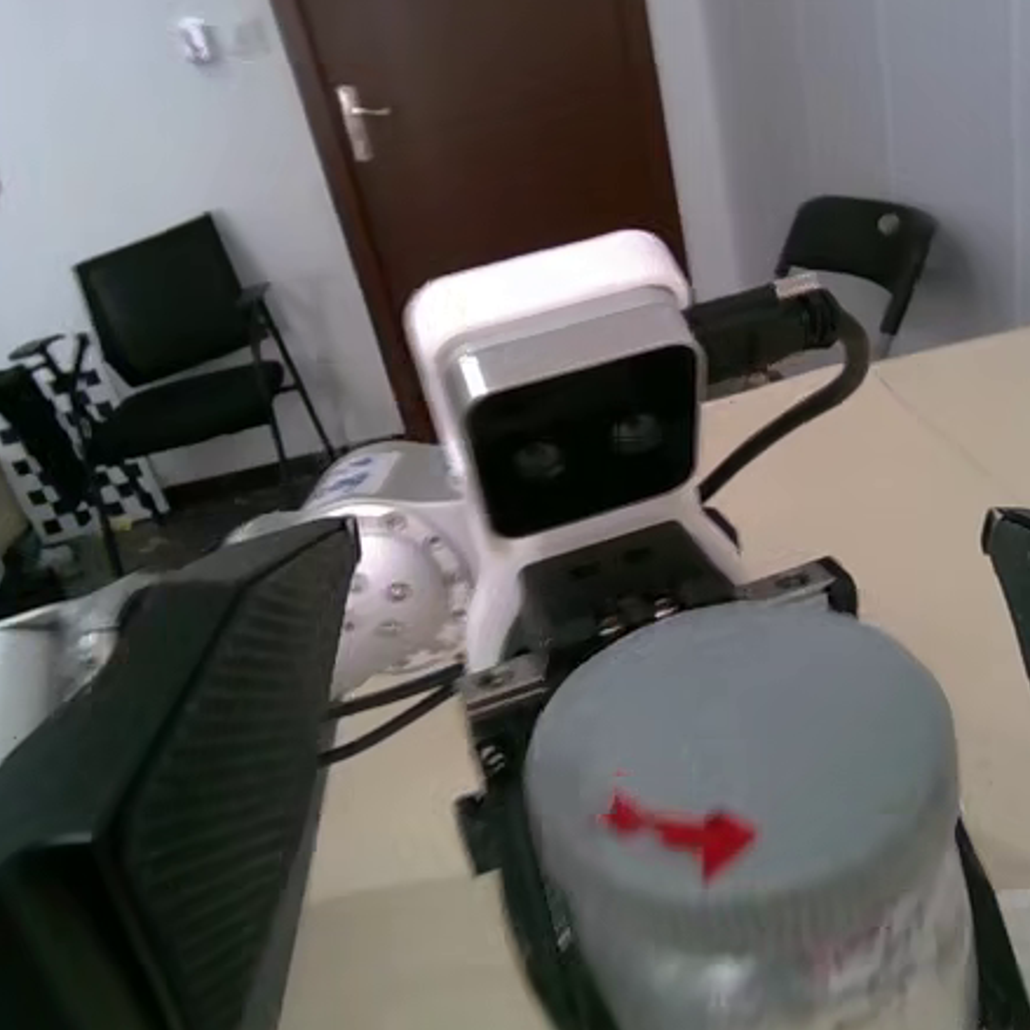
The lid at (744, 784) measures 45 millimetres across.
